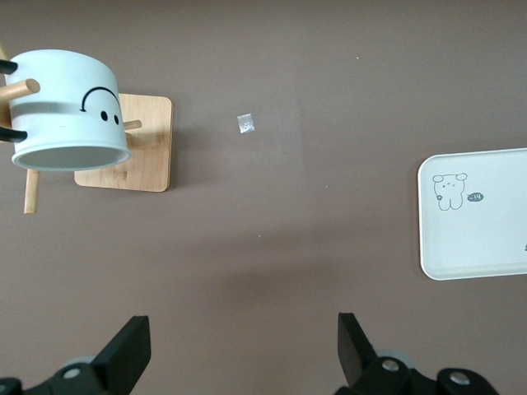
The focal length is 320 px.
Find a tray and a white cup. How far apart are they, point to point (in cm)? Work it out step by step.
Tray: at (473, 192), depth ≈ 54.8 cm
White cup: at (72, 123), depth ≈ 26.1 cm
Difference in the image plane ≈ 52.1 cm
Depth difference = 54.8 - 26.1 = 28.7 cm
Total distance = sqrt(difference in the image plane^2 + depth difference^2) = sqrt(52.1^2 + 28.7^2) = 59.5 cm
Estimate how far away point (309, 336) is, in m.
0.573
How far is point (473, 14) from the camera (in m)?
0.523
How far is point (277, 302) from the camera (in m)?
0.568
